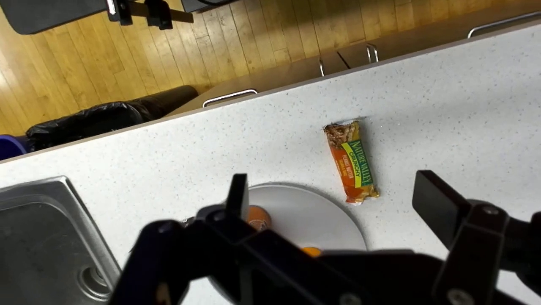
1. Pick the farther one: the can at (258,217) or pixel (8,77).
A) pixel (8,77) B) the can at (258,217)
A
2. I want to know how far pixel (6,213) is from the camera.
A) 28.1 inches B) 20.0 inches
A
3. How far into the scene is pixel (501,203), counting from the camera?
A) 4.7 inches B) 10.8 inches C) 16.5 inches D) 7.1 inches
C
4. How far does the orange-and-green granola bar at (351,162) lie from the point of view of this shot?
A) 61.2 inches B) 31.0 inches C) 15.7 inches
C
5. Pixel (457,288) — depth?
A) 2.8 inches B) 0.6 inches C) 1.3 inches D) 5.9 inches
A
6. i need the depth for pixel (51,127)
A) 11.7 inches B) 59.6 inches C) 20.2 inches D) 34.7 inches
D
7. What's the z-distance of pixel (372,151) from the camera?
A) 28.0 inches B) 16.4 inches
B
